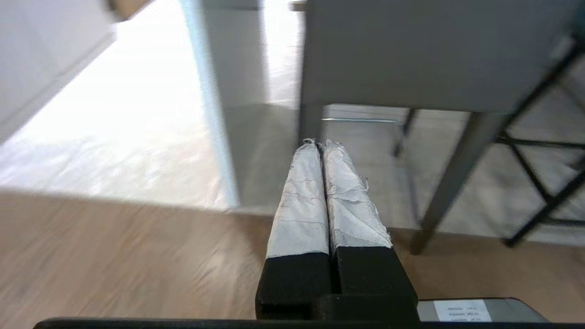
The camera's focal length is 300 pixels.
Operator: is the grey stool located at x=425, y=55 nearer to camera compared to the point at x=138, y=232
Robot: Yes
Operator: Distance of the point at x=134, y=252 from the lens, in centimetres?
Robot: Somewhere near 87.4 centimetres.
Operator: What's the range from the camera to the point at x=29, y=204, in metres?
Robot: Estimated at 0.972 metres.
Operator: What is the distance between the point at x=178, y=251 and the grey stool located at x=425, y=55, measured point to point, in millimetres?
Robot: Somewhere around 808 millimetres.
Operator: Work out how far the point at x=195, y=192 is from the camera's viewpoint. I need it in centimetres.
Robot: Approximately 102.5 centimetres.
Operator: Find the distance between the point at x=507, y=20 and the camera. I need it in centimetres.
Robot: I'd say 41.0 centimetres.
